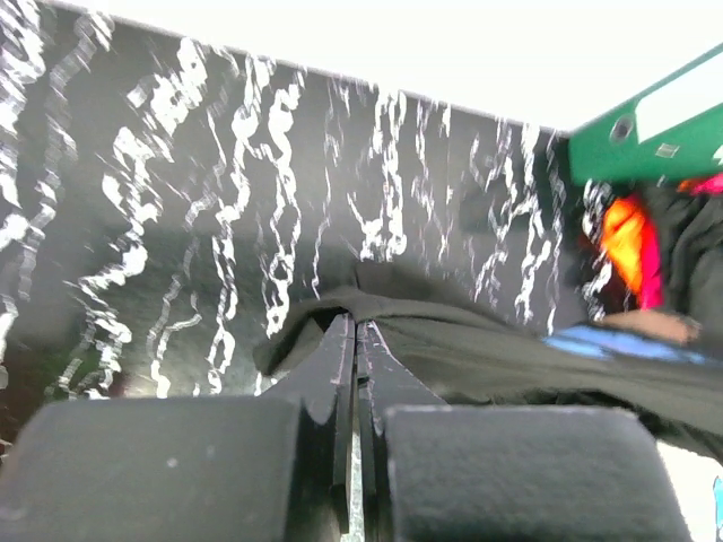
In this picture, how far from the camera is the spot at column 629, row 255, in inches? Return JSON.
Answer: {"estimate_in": 24.5}
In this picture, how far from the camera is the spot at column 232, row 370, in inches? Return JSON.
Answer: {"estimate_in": 17.7}
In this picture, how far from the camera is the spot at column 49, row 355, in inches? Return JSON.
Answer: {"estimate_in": 15.8}
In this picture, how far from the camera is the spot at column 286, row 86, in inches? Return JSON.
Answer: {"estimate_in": 20.4}
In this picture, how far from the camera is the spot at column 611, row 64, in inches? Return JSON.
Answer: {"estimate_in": 19.5}
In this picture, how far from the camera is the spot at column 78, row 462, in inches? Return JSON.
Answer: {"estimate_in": 1.2}
